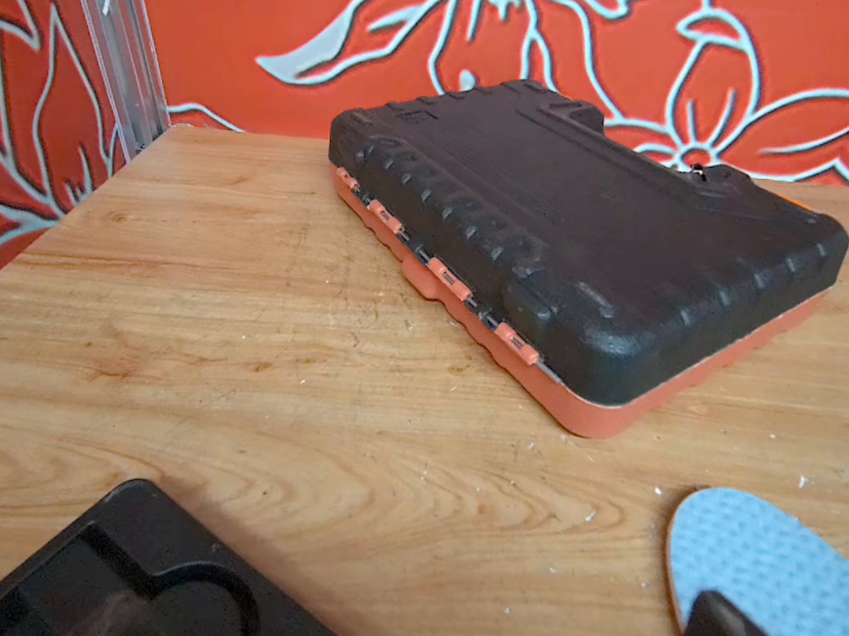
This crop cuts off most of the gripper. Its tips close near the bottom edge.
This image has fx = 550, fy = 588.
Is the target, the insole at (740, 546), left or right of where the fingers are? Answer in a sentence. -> I'd say right.
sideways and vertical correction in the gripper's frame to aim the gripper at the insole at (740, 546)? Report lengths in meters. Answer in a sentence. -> Shift 0.120 m right and 0.077 m down.
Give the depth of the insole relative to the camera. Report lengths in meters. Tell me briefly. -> About 0.203 m from the camera.
